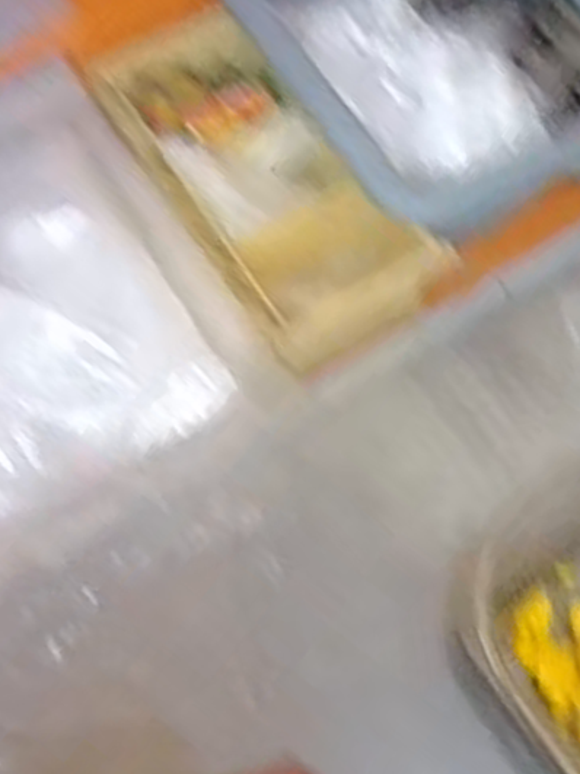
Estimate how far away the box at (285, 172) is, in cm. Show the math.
Opposite edges: (168, 28), (387, 333)
Real size ≈ 23.1 cm
Apparent size = √((387 − 168)² + (333 − 28)²) = 375 px
Focal length ≈ 1100 px
Distance from the camera = focal length × real size / apparent size = 1100 × 23.1 / 375 = 67.8 cm
